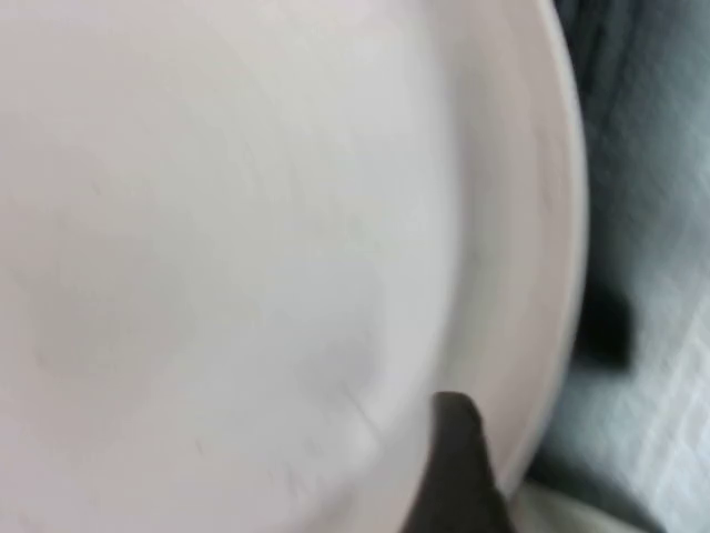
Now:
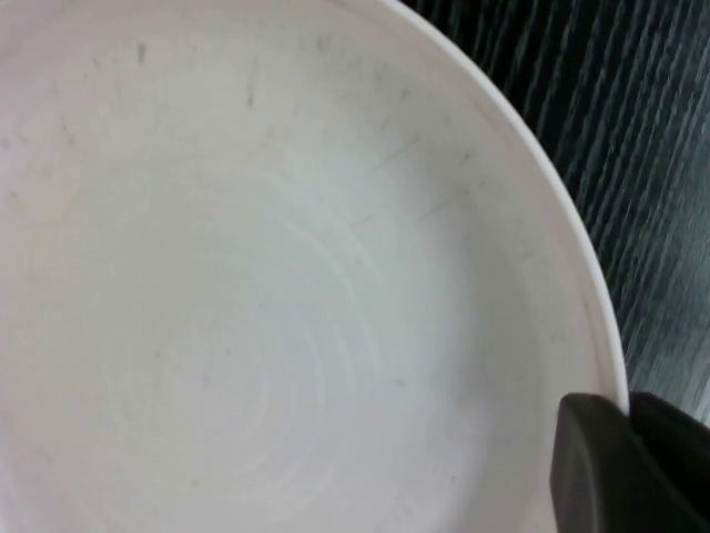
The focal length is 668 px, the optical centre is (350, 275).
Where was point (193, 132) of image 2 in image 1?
out of view
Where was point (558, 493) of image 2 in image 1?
on the gripper
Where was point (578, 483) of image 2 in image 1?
on the gripper
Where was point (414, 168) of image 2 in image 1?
out of view
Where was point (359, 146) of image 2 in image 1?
out of view
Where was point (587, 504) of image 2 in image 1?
on the gripper
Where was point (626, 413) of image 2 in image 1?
on the gripper
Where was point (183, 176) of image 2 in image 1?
out of view
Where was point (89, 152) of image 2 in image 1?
out of view
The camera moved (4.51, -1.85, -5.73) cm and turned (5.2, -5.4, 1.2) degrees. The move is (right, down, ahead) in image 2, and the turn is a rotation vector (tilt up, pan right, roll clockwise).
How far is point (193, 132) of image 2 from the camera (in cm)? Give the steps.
Same point in image 1: out of view, so can't triangulate
Depth ≈ 14.0 cm
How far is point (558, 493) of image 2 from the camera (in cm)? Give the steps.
Same point in image 1: it moves with the camera, so can't triangulate
Depth ≈ 11.3 cm
